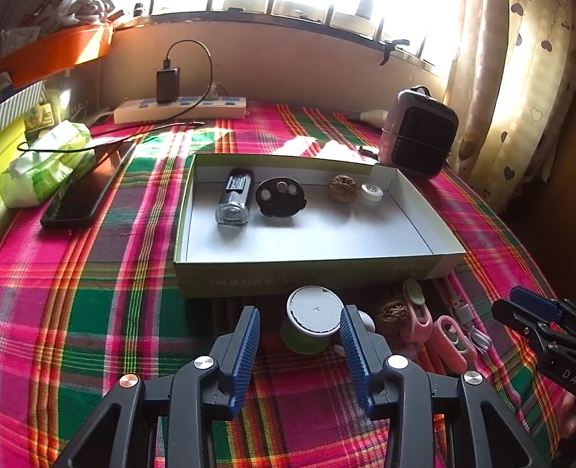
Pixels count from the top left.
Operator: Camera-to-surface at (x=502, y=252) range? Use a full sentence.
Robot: Measured from the camera, the surface at (x=502, y=252) is 28.6 cm away.
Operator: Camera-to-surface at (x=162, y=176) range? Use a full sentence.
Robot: Measured from the camera, the surface at (x=162, y=176) is 26.2 cm away.
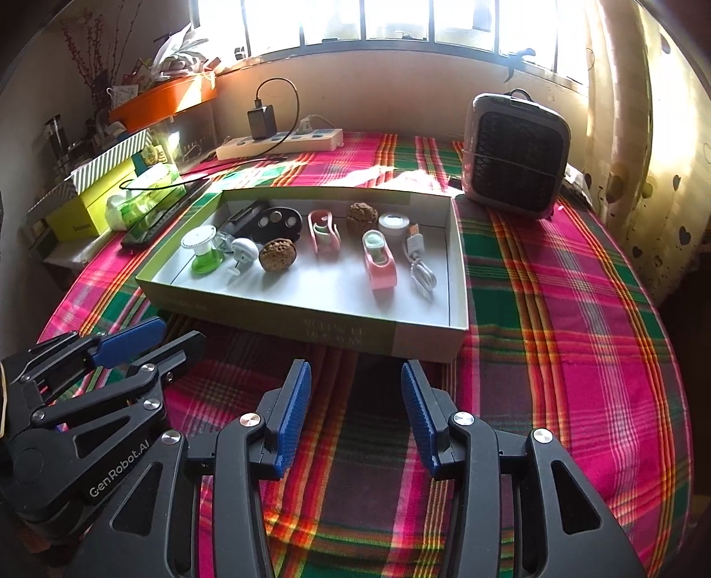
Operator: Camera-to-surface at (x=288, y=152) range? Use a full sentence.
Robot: Measured from the camera, the surface at (x=288, y=152) is 43.2 cm away.
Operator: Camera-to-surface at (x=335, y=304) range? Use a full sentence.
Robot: Measured from the camera, the surface at (x=335, y=304) is 19.0 cm away.
